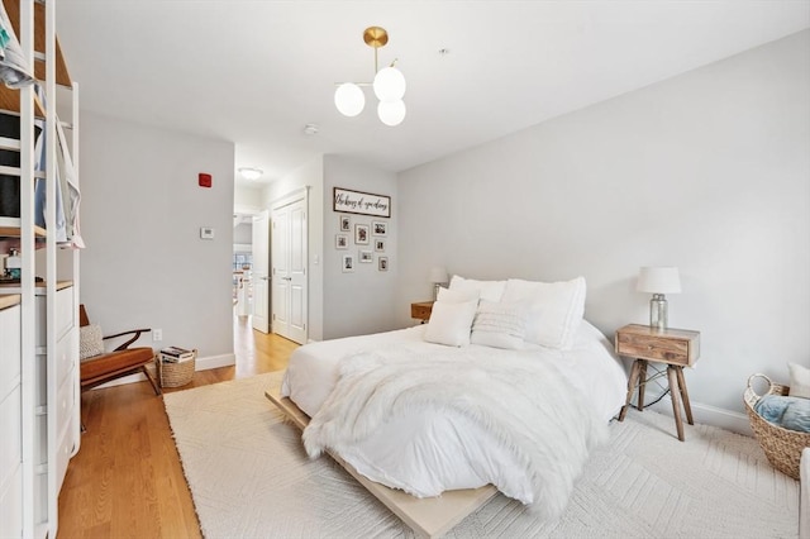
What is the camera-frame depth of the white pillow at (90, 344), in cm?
277.9
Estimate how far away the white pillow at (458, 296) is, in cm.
287.3
